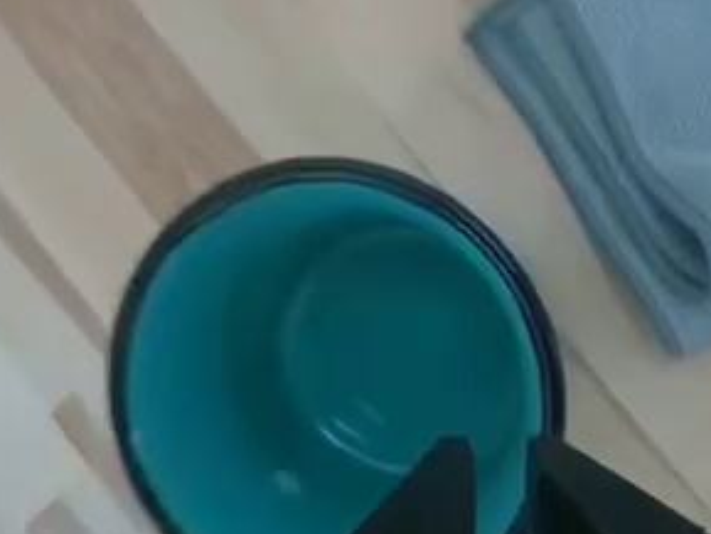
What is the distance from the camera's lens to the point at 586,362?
0.855ft

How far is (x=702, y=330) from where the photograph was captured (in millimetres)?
229

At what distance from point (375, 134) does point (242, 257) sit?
7.9 cm

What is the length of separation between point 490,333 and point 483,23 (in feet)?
0.327

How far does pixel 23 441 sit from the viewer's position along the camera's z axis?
0.330m

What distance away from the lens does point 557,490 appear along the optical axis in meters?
0.085

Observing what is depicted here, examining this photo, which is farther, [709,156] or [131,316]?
[709,156]

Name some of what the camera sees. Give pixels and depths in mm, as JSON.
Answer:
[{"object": "teal mug", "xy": [333, 382], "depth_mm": 269}]

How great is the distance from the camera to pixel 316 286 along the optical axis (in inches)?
10.46

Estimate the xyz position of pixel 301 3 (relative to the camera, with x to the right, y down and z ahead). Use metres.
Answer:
(-0.018, -0.090, 0.286)

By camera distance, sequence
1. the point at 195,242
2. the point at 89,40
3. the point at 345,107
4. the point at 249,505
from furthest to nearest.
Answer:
the point at 89,40, the point at 345,107, the point at 249,505, the point at 195,242

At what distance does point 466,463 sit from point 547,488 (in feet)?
0.034

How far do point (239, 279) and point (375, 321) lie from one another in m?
0.051

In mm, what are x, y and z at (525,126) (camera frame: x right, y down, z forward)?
(56, -46, 264)

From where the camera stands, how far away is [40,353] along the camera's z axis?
0.325 metres

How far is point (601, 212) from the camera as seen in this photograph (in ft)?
0.817

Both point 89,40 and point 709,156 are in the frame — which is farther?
point 89,40

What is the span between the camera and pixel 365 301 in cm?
26.3
